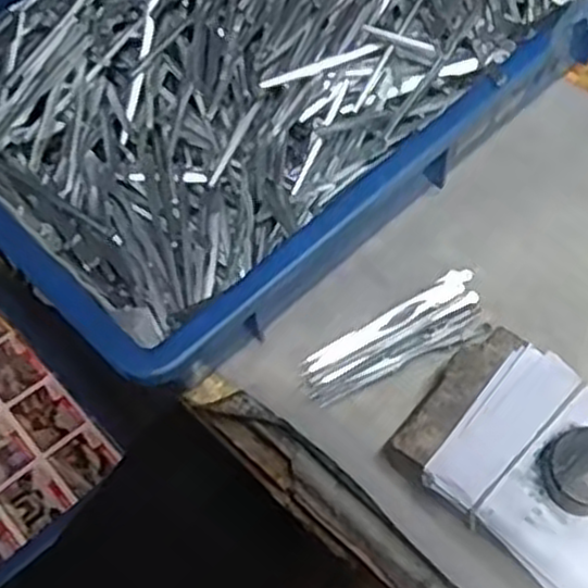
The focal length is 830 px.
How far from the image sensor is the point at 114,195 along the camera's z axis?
488mm

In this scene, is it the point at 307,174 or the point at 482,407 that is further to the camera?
the point at 307,174

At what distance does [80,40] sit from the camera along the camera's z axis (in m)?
0.492

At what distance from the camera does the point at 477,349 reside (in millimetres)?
424

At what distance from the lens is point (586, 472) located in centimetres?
36.6

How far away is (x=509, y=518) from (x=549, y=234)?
0.187 m

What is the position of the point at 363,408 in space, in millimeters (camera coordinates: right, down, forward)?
(39, 63, 454)

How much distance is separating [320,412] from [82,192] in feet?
0.587

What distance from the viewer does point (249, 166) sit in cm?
47.4

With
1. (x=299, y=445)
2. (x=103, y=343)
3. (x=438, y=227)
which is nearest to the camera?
(x=103, y=343)

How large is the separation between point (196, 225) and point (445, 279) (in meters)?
0.145

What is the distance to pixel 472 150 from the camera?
51.2cm

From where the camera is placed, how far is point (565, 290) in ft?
1.543

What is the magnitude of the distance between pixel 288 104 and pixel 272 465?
0.200m

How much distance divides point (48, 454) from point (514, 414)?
0.459 metres

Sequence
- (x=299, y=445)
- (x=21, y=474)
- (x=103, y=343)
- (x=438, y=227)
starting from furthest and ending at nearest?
(x=21, y=474) > (x=438, y=227) > (x=299, y=445) > (x=103, y=343)

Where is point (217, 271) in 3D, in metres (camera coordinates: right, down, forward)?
(-0.040, -0.012, 0.473)

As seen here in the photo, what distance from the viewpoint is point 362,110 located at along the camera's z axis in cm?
47.5

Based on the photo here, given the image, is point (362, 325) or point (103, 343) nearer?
point (103, 343)

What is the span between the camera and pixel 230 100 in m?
0.488

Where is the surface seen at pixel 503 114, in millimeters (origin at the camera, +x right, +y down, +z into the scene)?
(132, -113, 511)

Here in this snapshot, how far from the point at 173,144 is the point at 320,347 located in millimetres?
144

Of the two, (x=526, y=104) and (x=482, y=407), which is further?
(x=526, y=104)
